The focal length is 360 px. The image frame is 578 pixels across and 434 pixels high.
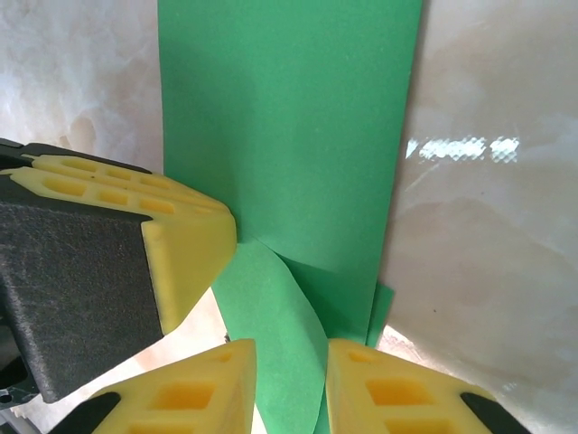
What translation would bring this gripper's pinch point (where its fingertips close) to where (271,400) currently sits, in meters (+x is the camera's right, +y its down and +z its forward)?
(-0.007, 0.031, 0.037)

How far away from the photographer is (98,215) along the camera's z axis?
0.083 metres

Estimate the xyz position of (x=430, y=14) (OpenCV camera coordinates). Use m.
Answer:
(0.031, -0.046, 0.078)

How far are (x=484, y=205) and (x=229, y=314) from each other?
0.099 meters

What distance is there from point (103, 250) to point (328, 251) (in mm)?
61

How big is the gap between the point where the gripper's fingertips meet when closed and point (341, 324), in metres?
0.023

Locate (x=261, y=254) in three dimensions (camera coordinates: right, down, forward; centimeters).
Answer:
(-1.0, 1.2, 12.3)

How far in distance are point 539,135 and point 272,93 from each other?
69mm

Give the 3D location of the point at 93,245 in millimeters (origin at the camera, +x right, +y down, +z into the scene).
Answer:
(-46, 6, 83)

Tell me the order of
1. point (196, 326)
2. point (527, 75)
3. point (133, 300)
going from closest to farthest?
point (527, 75)
point (133, 300)
point (196, 326)

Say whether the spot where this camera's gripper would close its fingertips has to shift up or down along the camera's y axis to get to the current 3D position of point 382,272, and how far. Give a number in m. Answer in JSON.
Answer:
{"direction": "up", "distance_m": 0.021}

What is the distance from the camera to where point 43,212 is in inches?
3.01

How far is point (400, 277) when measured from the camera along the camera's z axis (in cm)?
9.6

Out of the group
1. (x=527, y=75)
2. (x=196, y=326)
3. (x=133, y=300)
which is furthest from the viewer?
(x=196, y=326)

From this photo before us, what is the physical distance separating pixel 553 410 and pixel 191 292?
9.6 centimetres

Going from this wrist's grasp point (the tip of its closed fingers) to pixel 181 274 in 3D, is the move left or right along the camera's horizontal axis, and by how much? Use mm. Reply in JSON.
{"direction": "left", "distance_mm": 31}

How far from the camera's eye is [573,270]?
73 millimetres

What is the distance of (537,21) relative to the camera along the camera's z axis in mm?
68

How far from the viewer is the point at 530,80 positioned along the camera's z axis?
0.231 feet

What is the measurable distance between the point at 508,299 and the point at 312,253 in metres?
0.053

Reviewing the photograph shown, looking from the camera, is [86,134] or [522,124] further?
[86,134]

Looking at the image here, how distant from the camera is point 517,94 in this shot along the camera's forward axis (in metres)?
0.072

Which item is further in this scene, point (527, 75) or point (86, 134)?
point (86, 134)

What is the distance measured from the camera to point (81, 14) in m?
0.155

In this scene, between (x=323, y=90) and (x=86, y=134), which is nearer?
(x=323, y=90)

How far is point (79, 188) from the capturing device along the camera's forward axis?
9.6 cm

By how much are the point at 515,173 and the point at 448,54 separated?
0.030 m
